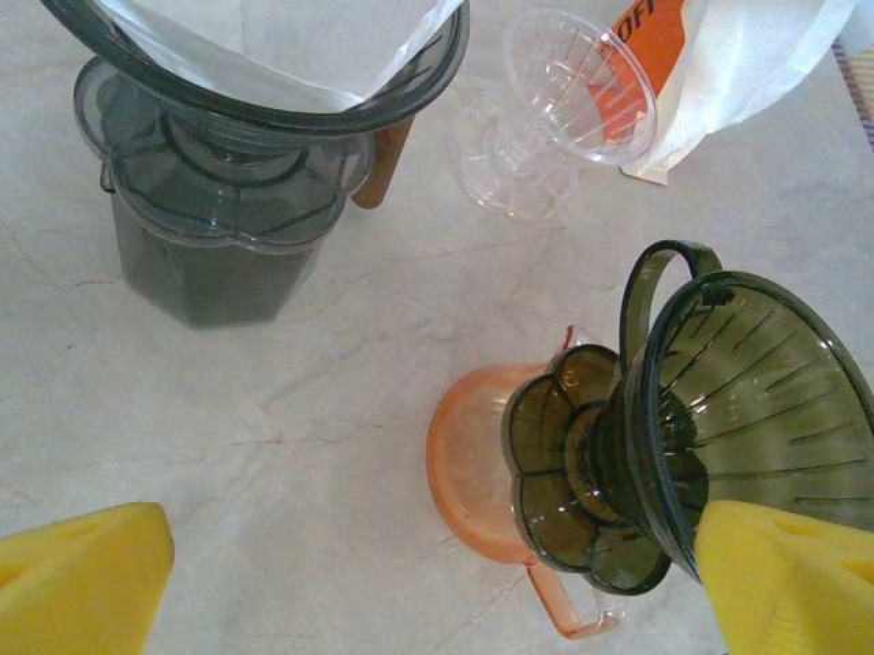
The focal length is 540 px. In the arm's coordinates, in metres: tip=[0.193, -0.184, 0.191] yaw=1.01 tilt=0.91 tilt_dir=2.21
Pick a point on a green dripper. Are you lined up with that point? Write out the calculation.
Green dripper: pixel (744, 411)
Where the gripper would land if it went straight down: (264, 537)
Gap right in the image ≈ 0.146 m
Gap up in the image ≈ 0.042 m
Image right, in the arm's axes = (cos(yaw), sin(yaw)) = (cos(1.01), sin(1.01)) = (0.532, 0.847)
Image up, in the arm's axes = (-sin(yaw), cos(yaw)) = (-0.847, 0.532)
Move = gap right * image right + gap up * image up = 0.146 * (0.532, 0.847) + 0.042 * (-0.847, 0.532) = (0.042, 0.146) m
Target = tip + move = (0.193, -0.184) + (0.042, 0.146) = (0.235, -0.038) m
Distance to move = sqrt(0.042^2 + 0.146^2) = 0.152 m
Lined up (within 0.02 m)? 0.152 >= 0.02, so no
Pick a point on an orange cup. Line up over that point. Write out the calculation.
Orange cup: pixel (474, 466)
Where the gripper would land if it went straight down: (264, 537)
Gap right in the image ≈ 0.103 m
Gap up in the image ≈ 0.035 m
Image right, in the arm's axes = (cos(yaw), sin(yaw)) = (cos(1.01), sin(1.01)) = (0.532, 0.847)
Image up, in the arm's axes = (-sin(yaw), cos(yaw)) = (-0.847, 0.532)
Move = gap right * image right + gap up * image up = 0.103 * (0.532, 0.847) + 0.035 * (-0.847, 0.532) = (0.025, 0.106) m
Target = tip + move = (0.193, -0.184) + (0.025, 0.106) = (0.218, -0.078) m
Distance to move = sqrt(0.025^2 + 0.106^2) = 0.109 m
Lined up before moving (within 0.02 m)? 0.109 >= 0.02, so no
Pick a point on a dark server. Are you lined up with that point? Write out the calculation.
Dark server: pixel (212, 261)
Where the gripper would land if it went straight down: (264, 537)
Gap right in the image ≈ -0.040 m
Gap up in the image ≈ 0.093 m
Image right, in the arm's axes = (cos(yaw), sin(yaw)) = (cos(1.01), sin(1.01)) = (0.532, 0.847)
Image up, in the arm's axes = (-sin(yaw), cos(yaw)) = (-0.847, 0.532)
Move = gap right * image right + gap up * image up = -0.040 * (0.532, 0.847) + 0.093 * (-0.847, 0.532) = (-0.100, 0.016) m
Target = tip + move = (0.193, -0.184) + (-0.100, 0.016) = (0.093, -0.168) m
Distance to move = sqrt((-0.100)^2 + 0.016^2) = 0.101 m
Lined up (within 0.02 m)? 0.101 >= 0.02, so no
